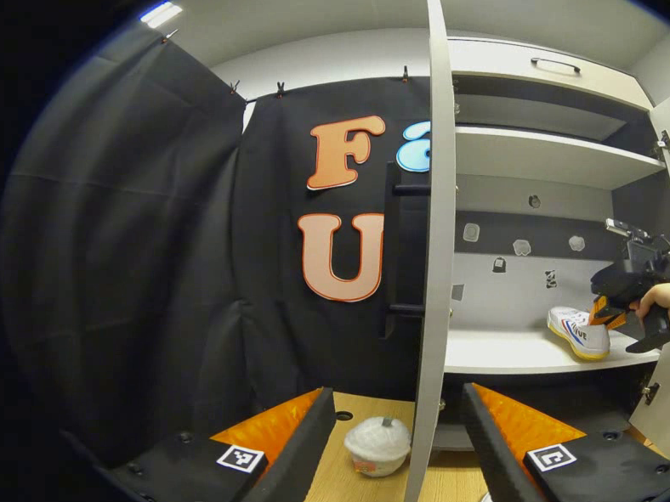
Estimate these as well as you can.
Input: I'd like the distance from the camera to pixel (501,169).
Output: 51.4 cm.
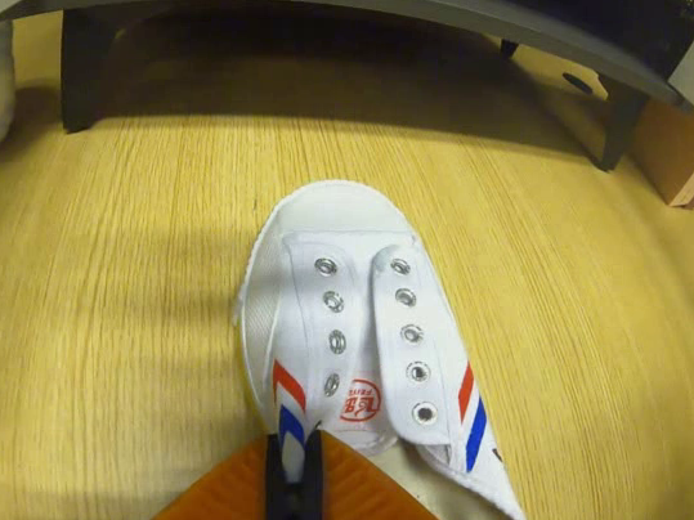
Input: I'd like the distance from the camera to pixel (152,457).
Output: 14.2 cm.
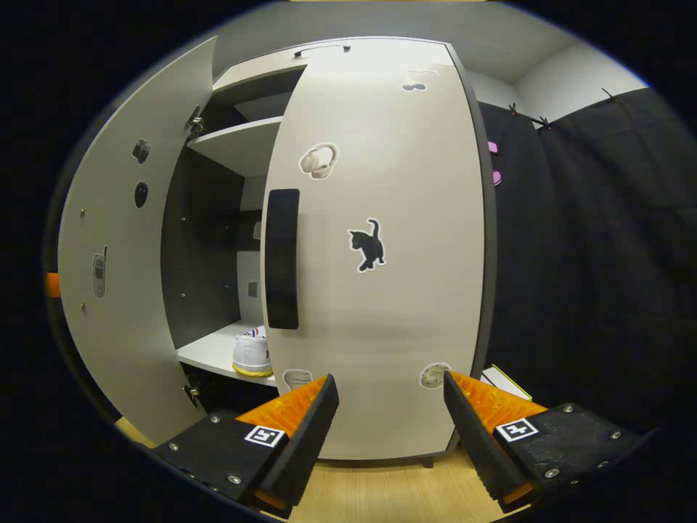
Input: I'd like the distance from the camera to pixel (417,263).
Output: 23.2 cm.
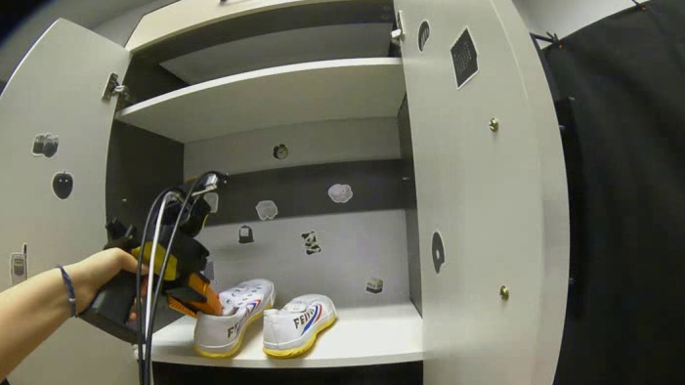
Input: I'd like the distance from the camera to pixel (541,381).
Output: 9.5 cm.
